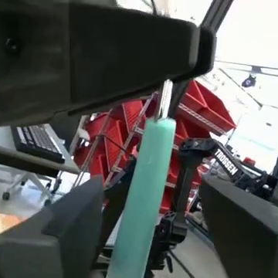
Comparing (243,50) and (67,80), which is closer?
(67,80)

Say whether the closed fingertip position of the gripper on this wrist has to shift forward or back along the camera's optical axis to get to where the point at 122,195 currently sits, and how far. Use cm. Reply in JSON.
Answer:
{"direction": "forward", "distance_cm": 48.8}

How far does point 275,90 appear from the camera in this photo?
4.361m

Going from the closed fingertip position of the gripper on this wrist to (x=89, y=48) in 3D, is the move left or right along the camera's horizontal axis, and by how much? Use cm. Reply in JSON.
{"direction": "left", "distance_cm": 2.1}

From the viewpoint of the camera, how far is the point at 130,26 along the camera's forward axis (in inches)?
2.82

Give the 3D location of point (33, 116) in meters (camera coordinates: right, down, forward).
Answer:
(-0.038, -0.008, 0.088)

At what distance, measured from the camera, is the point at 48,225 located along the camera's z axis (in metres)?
0.061

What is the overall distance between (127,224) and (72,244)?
0.023 m

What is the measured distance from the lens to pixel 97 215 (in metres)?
0.093

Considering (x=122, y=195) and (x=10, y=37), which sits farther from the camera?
(x=122, y=195)

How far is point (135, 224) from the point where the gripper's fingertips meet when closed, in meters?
0.029

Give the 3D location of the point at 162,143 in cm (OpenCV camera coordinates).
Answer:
(0.7, 0.1, 7.8)

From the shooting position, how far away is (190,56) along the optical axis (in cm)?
7.3

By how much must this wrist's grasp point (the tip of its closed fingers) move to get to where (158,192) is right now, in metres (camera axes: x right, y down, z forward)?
(0.001, -0.002, -0.028)

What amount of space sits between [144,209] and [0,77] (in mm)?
69

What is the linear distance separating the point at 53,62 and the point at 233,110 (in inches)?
193.20

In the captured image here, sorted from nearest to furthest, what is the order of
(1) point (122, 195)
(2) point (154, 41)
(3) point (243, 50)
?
(2) point (154, 41) < (1) point (122, 195) < (3) point (243, 50)

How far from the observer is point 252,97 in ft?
14.946

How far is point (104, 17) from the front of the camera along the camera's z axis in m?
0.072

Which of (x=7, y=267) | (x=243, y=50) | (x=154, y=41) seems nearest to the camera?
(x=7, y=267)

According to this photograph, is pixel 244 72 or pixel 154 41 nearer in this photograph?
pixel 154 41

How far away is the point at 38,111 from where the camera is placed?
8.6 centimetres

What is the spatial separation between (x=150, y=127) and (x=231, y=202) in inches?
1.38

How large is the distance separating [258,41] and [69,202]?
486.5 centimetres

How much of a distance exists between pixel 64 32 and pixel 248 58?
4958 millimetres

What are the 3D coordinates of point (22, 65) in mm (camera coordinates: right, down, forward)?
(-40, -25, 84)

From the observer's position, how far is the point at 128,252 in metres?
0.084
